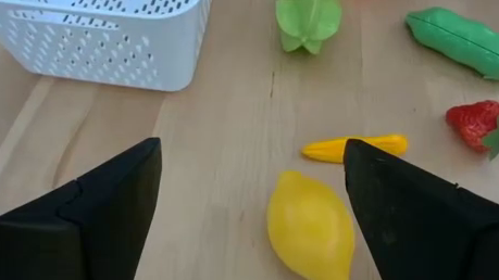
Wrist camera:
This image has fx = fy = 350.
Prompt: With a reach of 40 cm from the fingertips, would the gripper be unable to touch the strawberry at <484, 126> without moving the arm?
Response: no

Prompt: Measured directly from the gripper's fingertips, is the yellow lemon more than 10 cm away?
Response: no

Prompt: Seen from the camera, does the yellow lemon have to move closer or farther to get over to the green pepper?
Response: farther

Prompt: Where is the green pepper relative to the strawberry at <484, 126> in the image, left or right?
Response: left

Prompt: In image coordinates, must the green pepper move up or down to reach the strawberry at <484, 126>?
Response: down

